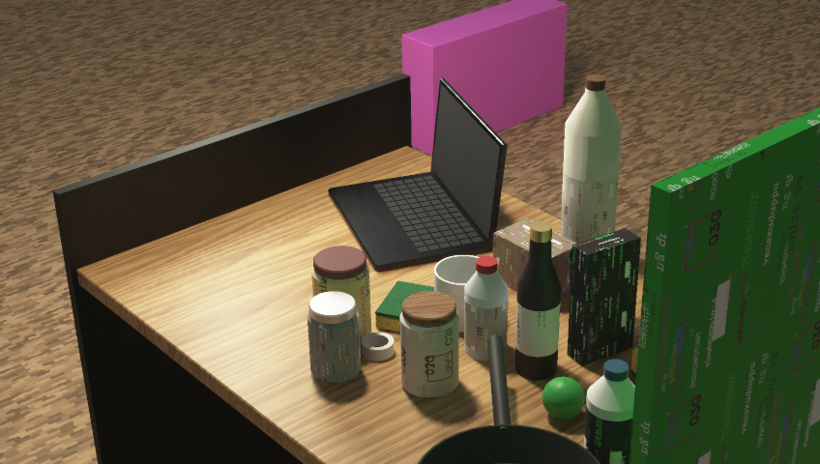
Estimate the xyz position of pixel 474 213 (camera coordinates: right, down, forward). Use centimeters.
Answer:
(10.9, -3.2, 222.0)

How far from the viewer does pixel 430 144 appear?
4061 millimetres

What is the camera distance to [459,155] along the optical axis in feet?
7.435

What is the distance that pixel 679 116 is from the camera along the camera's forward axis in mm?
4312

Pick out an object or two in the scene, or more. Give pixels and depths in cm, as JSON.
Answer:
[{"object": "bottle", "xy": [538, 309], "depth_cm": 179.1}, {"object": "laptop", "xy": [434, 197], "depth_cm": 232.0}]

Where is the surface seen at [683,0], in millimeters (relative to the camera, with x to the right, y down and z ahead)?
(1111, -942, 5333)

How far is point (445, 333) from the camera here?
1763 mm

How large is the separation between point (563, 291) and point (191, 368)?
1.897 ft

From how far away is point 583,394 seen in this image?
5.747 ft

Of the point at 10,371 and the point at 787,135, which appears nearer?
the point at 787,135

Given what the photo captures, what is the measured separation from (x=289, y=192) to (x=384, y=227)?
237mm

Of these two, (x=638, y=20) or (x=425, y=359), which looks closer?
(x=425, y=359)

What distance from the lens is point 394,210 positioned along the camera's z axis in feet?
7.481

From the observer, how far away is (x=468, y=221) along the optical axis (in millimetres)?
2240

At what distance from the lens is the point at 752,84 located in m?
4.540

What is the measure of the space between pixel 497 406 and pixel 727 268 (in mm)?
614

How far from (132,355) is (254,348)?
1.437 feet

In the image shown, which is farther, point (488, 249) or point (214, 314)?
point (488, 249)
